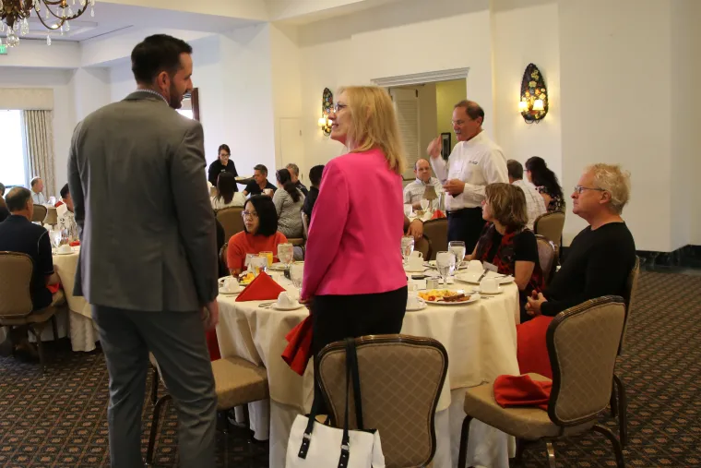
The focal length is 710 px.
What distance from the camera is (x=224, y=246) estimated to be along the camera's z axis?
5082mm

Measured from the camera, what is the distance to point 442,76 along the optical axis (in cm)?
1066

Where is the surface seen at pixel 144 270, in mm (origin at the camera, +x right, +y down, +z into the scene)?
(-702, 126, 2426)

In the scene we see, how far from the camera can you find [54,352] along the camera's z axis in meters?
5.82

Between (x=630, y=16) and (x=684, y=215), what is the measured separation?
8.39ft

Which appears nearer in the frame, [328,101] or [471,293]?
[471,293]

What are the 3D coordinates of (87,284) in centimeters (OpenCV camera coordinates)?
(-93, 18, 252)

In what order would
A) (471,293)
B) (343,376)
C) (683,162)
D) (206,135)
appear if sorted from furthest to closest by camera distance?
(206,135) > (683,162) > (471,293) > (343,376)

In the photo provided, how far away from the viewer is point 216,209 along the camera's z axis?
8023 millimetres

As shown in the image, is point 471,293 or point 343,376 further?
point 471,293

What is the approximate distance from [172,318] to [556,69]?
796 centimetres

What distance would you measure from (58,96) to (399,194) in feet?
54.1

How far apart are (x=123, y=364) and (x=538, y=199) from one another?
17.6 feet

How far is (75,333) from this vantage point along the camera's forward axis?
226 inches

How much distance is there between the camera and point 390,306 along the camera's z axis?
266 centimetres

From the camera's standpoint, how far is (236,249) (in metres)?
4.76

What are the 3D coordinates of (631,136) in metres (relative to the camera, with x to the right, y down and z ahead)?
(3.35, -1.17, 8.50)

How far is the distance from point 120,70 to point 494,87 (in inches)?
404

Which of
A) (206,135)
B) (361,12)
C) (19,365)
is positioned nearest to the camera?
(19,365)

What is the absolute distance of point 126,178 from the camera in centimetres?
242

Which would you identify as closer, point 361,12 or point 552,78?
point 552,78

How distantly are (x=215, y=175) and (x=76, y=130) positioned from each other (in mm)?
9677

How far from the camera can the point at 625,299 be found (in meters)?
3.46
